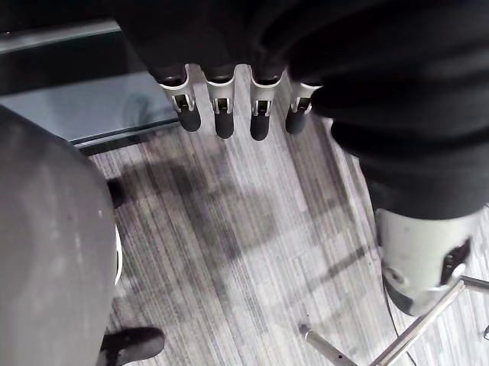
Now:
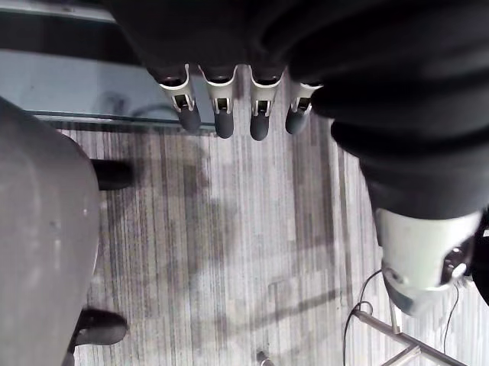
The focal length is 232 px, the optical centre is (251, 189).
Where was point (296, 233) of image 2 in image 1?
[306, 202]
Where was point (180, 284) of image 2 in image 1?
[204, 283]
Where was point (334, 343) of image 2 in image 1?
[374, 298]
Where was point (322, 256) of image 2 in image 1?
[339, 217]
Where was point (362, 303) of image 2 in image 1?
hidden
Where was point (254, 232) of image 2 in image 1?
[263, 213]
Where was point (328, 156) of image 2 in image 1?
hidden
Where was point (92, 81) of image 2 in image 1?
[40, 110]
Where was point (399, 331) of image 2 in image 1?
hidden
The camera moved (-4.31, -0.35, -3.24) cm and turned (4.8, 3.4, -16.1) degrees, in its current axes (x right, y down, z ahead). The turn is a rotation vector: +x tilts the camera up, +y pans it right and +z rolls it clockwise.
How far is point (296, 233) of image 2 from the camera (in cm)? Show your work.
In image 1: (306, 202)
Lens distortion: small
Without the rotation = (306, 202) rotated by (-4.8, -3.4, 16.1) degrees = (284, 234)
Shift in x = 284 − 296 = -12 px
Pixels from centre = 284 − 251 = 33 px
Depth = (focal length × move right − pixels from centre × move ahead) / shift = (232 × (-4.31) − 33 × (-3.24)) / (-12) = (-999.92 − (-106.92)) / (-12) = -893 / (-12) = 74.4 cm
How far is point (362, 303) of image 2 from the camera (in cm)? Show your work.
In image 1: hidden, so can't triangulate
Depth ≈ 88.0 cm
